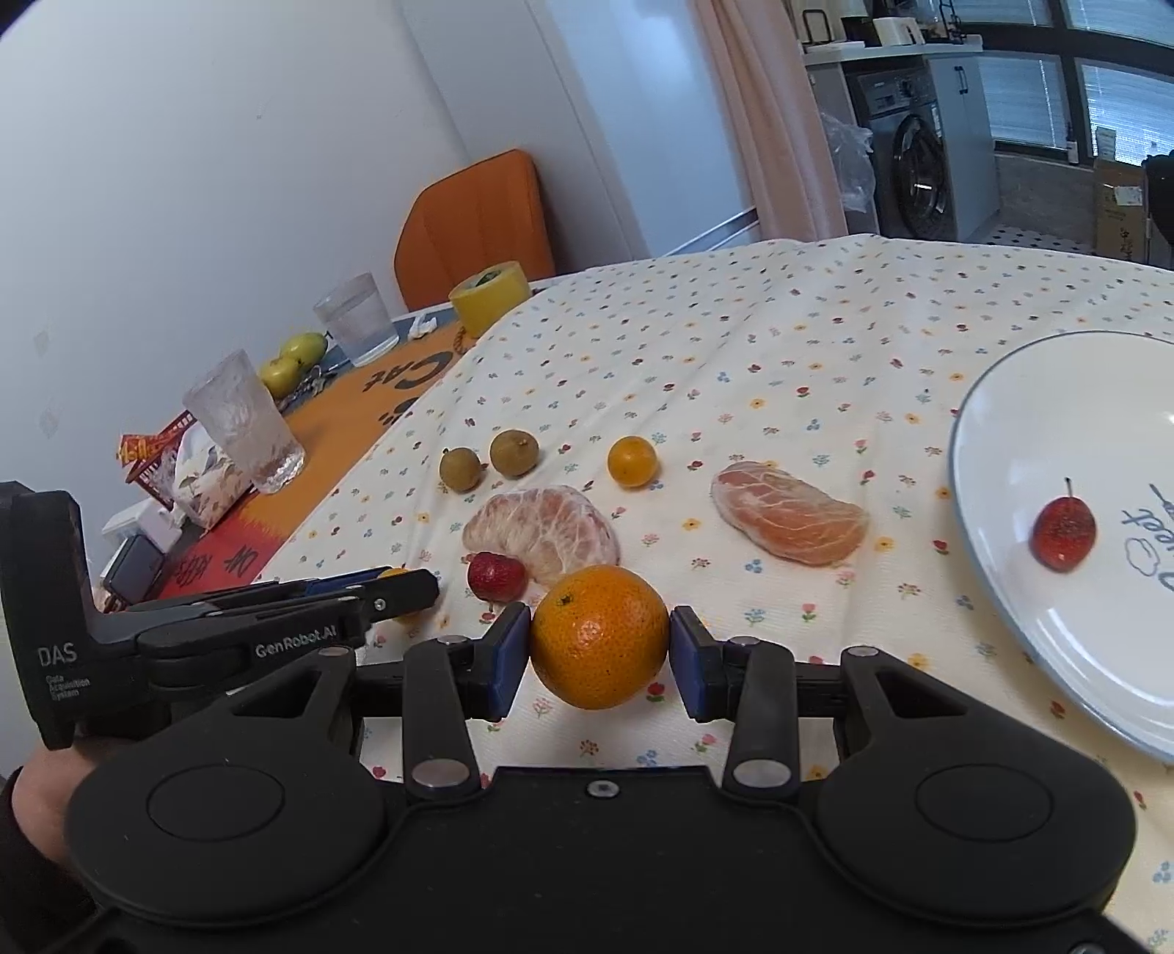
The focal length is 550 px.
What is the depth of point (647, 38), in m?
0.76
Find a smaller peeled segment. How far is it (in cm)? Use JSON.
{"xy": [800, 525], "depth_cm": 19.0}
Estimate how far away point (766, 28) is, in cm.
80.4
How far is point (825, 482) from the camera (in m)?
0.23
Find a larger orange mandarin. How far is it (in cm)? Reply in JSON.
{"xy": [601, 624], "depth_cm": 12.2}
